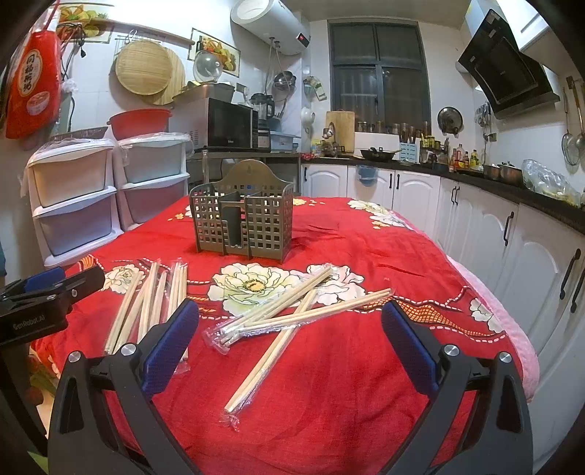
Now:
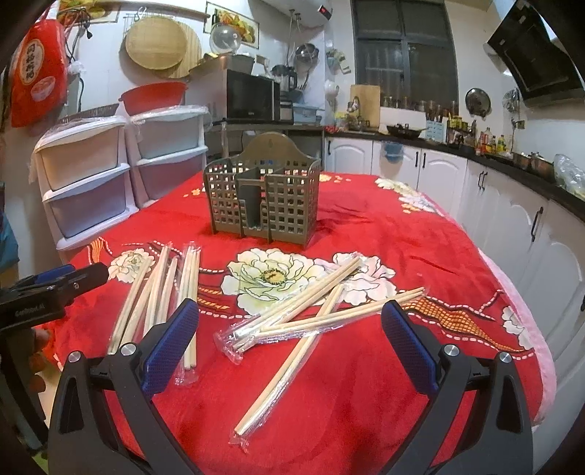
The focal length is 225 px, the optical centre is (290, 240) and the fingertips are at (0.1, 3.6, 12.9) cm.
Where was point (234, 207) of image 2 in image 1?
[217, 227]
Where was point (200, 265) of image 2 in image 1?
[187, 278]
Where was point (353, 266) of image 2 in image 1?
[325, 274]
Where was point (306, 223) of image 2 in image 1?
[282, 239]
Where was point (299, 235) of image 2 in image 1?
[276, 251]
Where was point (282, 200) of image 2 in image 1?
[260, 219]
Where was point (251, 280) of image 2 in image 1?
[234, 288]
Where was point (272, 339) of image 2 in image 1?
[255, 333]
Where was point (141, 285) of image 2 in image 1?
[134, 296]
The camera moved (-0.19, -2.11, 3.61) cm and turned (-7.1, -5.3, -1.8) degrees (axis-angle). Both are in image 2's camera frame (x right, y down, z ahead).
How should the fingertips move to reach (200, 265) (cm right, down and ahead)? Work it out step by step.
In image 1: (187, 278)
Lens distortion: too large to triangulate
Depth ≈ 28.7 cm
Right of the camera ≈ -12.2 cm
Down from the camera ≈ 3.4 cm
From the fingertips = (right, down, depth) - fingertips = (-12.2, 3.4, 28.7) - (0.1, 3.6, 12.9) = (-12.3, -0.2, 15.8) cm
Between the fingers? no
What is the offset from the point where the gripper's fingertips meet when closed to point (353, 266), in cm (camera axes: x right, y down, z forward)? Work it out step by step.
In image 1: (325, 274)
Lens distortion: small
With the camera's turn undone = (325, 274) rotated by (7.1, 5.3, 1.8) degrees = (346, 248)
Parallax in y = 248 - 266 = -18 px
Pixels from centre = 248 - 240 = 8 px
Depth = (focal length * move down - pixels from centre * move ahead) / parallax = (225 * (-2.11) - 8 * 3.61) / (-18) = (-474.75 - 28.88) / (-18) = -503.63 / (-18) = 28.0 cm
Right of the camera ≈ 8.2 cm
Down from the camera ≈ 3.3 cm
From the fingertips = (right, down, depth) - fingertips = (8.2, 3.3, 28.0) - (0.1, 3.6, 12.9) = (8.1, -0.3, 15.1) cm
Between the fingers? no
